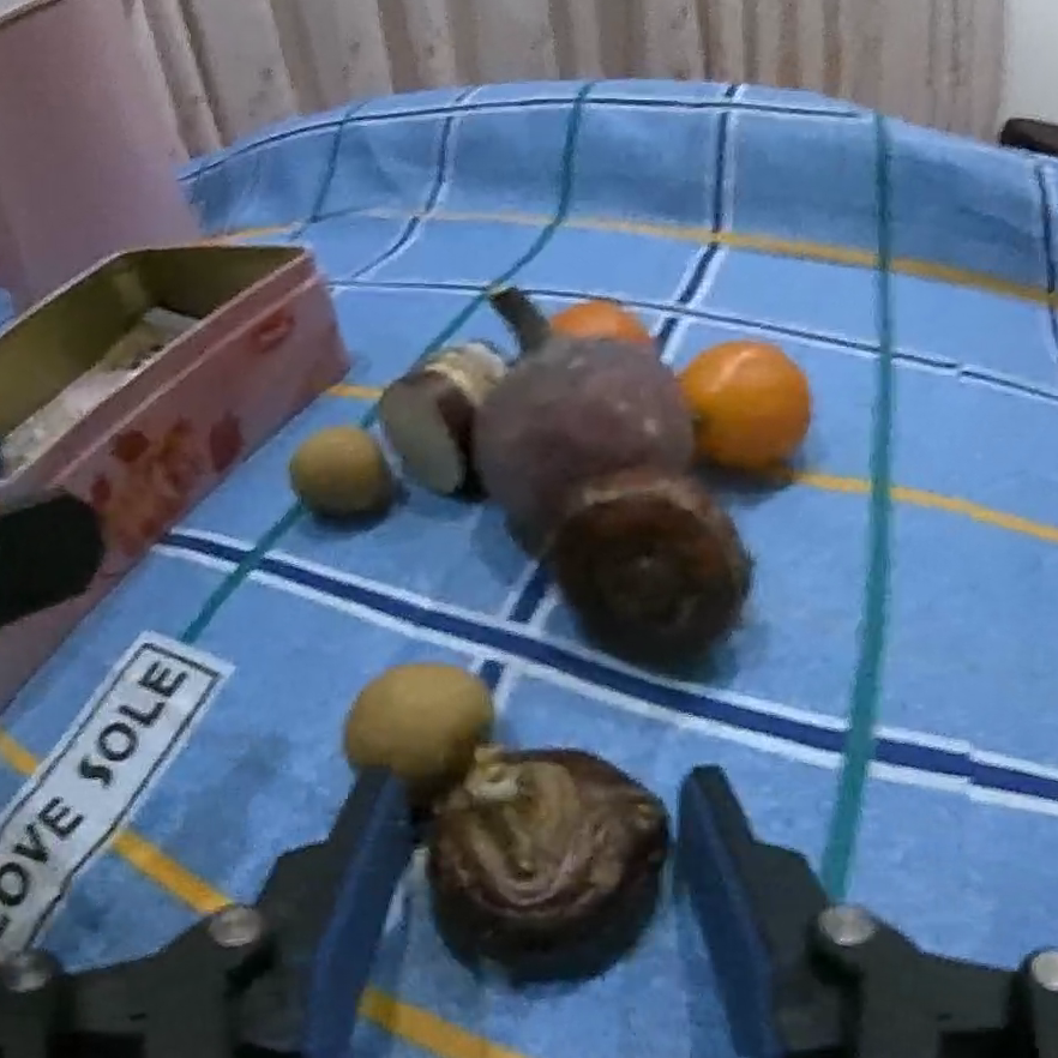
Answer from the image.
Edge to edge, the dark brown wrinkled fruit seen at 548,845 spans 3.7 cm.
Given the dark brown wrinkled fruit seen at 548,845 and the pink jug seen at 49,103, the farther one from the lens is the pink jug.
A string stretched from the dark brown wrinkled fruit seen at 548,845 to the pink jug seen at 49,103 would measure 46.3 cm.
